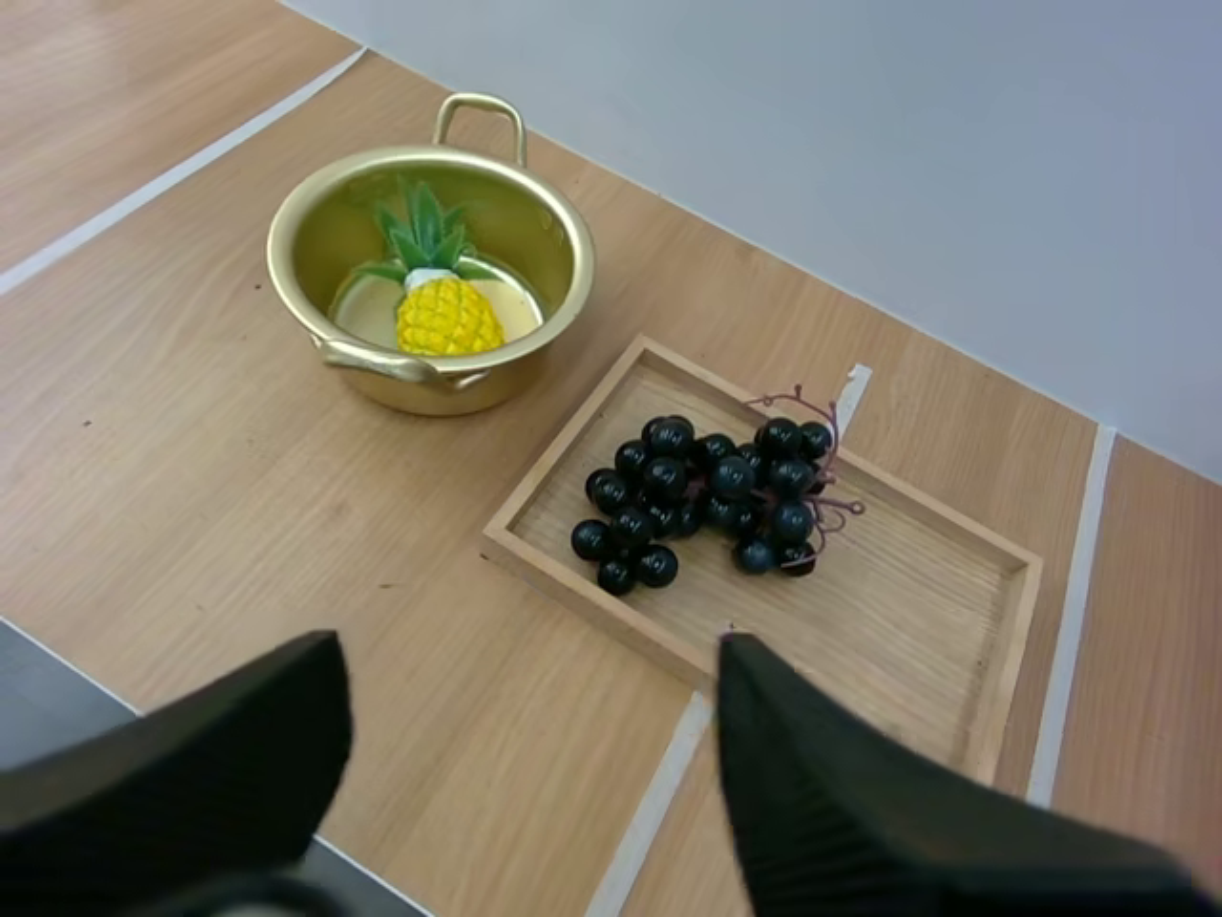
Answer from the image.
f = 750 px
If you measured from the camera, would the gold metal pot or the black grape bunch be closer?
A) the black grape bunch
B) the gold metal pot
A
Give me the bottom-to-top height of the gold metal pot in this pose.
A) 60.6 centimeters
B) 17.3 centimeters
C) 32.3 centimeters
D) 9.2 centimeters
D
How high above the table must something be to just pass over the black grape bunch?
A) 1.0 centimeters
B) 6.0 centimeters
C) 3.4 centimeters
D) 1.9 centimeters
B
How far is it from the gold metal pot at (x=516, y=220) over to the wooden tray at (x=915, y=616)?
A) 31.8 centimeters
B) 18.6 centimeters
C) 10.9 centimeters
A
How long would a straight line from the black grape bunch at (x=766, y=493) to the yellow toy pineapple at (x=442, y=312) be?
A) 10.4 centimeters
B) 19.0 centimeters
B
